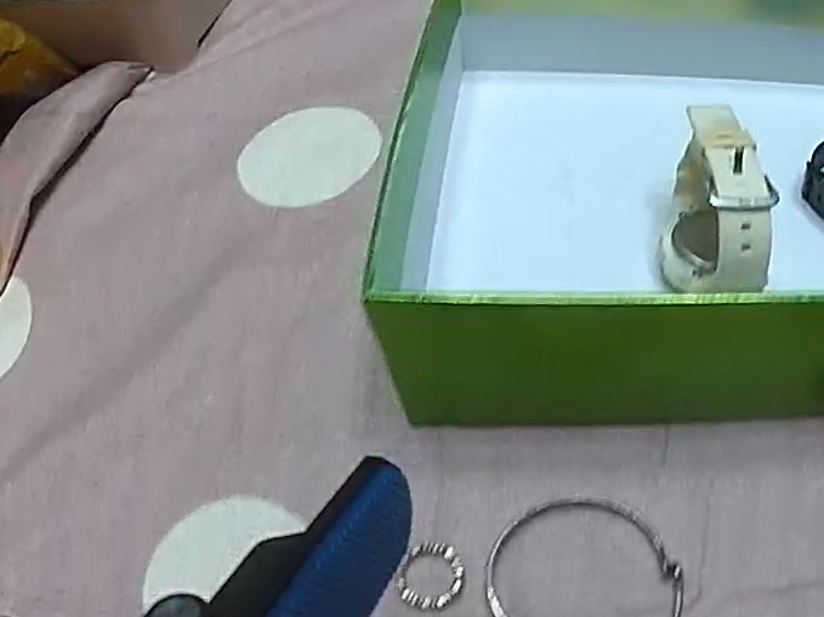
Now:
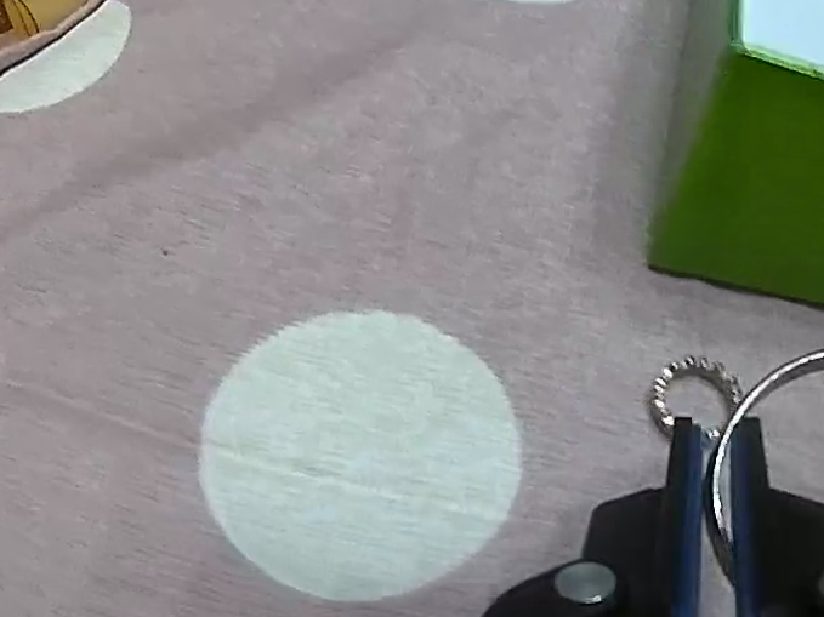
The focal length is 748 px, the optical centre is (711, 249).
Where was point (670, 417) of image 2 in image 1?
[428, 541]
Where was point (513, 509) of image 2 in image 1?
out of view
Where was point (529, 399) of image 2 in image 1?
hidden
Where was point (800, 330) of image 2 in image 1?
[532, 450]
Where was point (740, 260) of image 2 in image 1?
[464, 411]
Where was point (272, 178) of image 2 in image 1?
[150, 414]
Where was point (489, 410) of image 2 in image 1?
hidden
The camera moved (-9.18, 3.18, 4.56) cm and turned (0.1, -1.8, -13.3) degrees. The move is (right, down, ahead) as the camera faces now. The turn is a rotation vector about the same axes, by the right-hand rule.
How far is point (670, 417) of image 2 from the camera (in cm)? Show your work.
Match in image 1: (428, 541)
Lens distortion: too large to triangulate
Depth by eye ≈ 16.7 cm
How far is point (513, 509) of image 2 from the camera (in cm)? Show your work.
Match in image 1: out of view, so can't triangulate
Depth by eye ≈ 14.5 cm
